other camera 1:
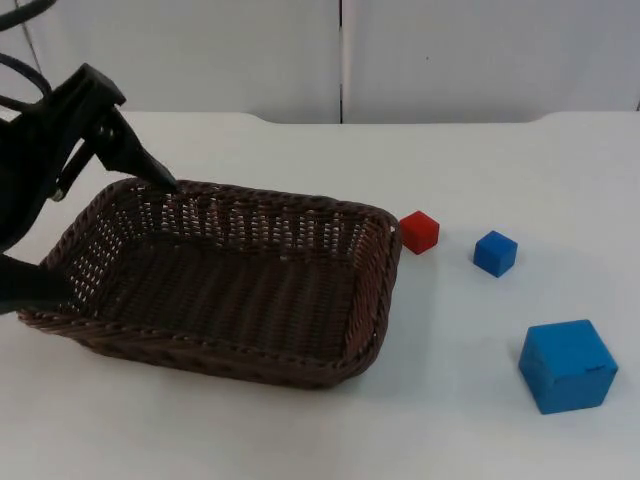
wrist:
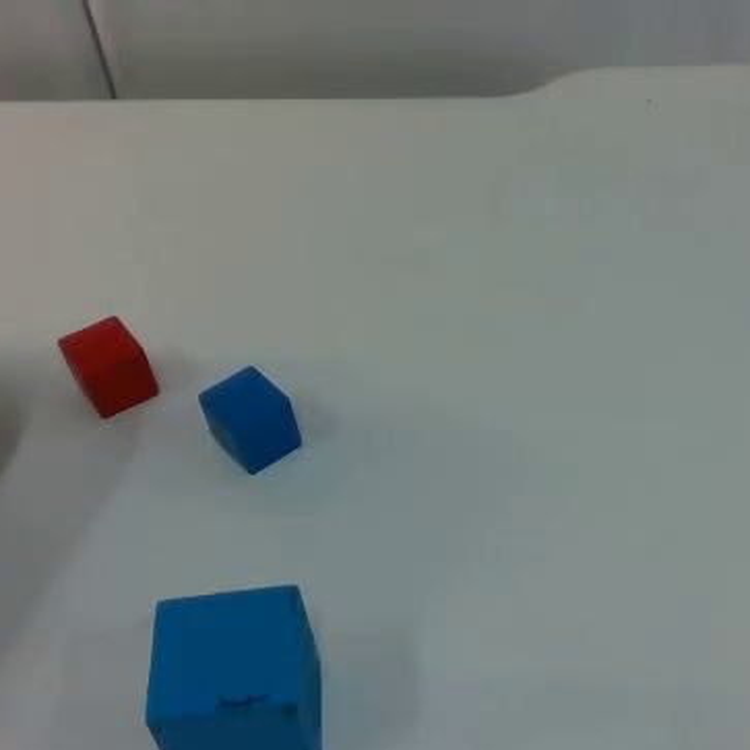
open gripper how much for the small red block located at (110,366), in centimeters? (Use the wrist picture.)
It measures about 3.2 cm.
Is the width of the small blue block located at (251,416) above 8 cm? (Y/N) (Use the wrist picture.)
N
